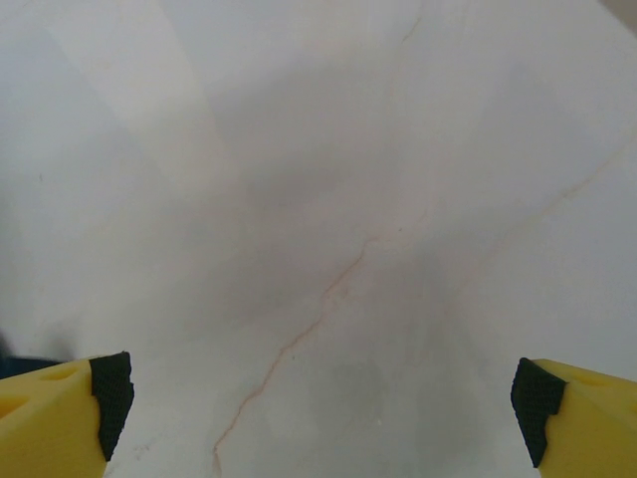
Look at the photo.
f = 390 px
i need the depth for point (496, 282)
0.163 m
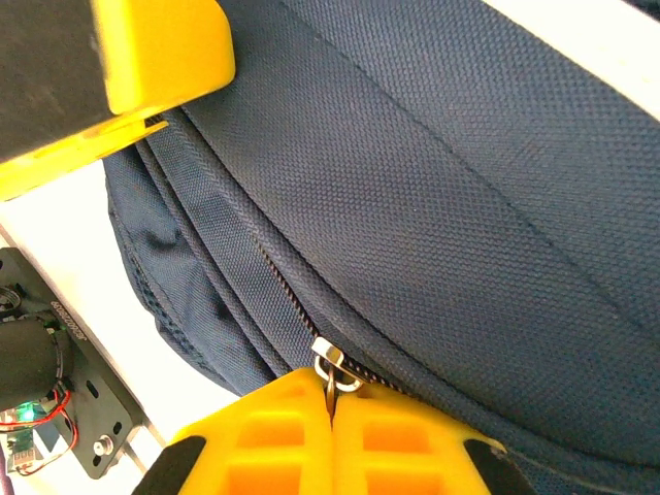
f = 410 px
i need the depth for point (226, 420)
0.068 m
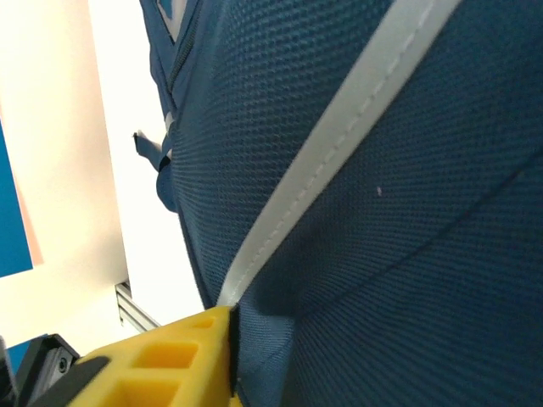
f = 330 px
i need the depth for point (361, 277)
0.073 m
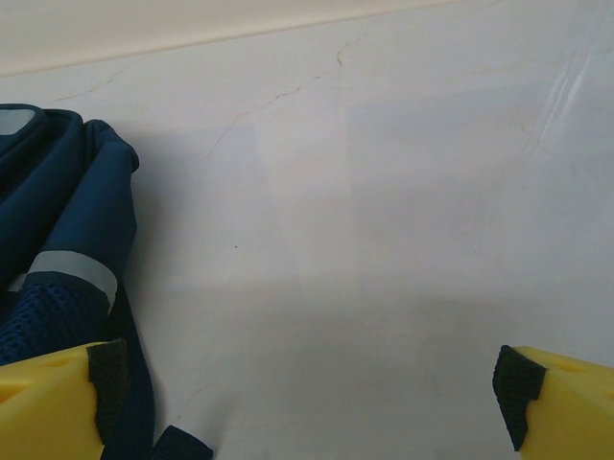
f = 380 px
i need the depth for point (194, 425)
0.151 m
